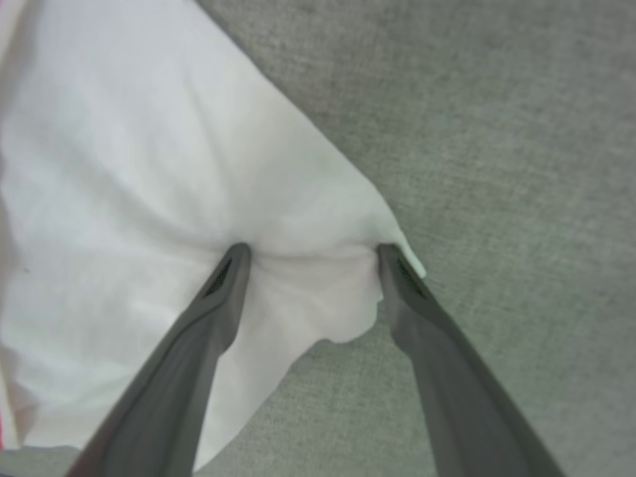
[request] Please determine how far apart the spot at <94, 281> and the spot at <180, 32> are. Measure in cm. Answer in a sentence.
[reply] The spot at <94, 281> and the spot at <180, 32> sit about 9.1 centimetres from each other.
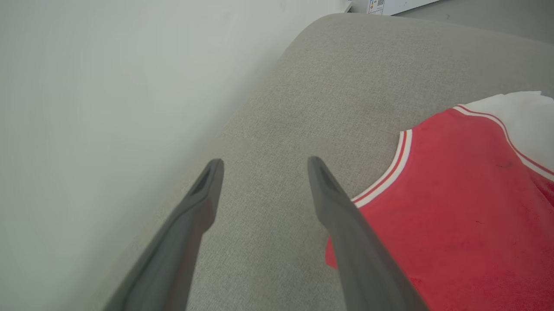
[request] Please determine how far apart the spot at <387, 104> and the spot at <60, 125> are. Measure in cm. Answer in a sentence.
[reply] The spot at <387, 104> and the spot at <60, 125> sit about 50.1 centimetres from each other.
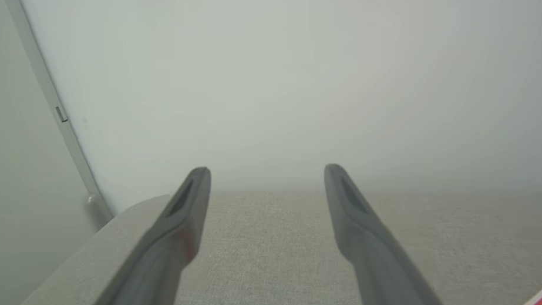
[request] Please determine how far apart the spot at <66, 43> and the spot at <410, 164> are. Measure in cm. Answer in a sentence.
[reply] The spot at <66, 43> and the spot at <410, 164> sit about 73.2 centimetres from each other.
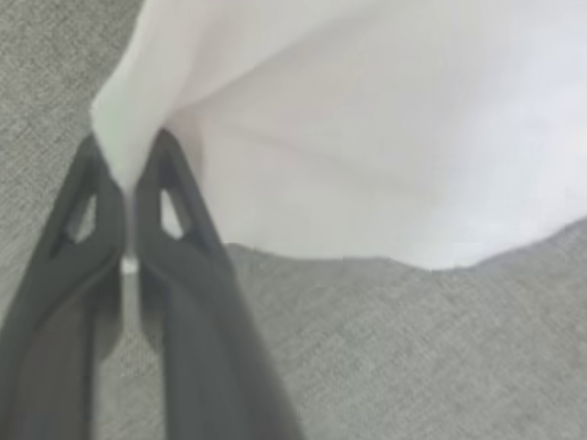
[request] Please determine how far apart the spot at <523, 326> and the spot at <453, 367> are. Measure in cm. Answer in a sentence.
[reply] The spot at <523, 326> and the spot at <453, 367> sit about 1.8 centimetres from each other.
